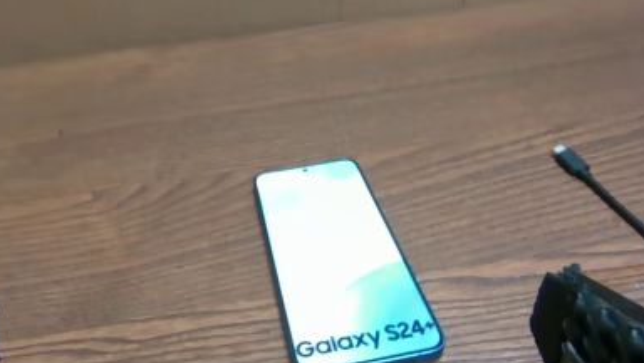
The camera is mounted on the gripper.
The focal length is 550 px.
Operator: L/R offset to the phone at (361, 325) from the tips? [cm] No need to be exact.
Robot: right: 5 cm
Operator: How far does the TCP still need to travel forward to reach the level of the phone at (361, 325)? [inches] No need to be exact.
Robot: 5 in
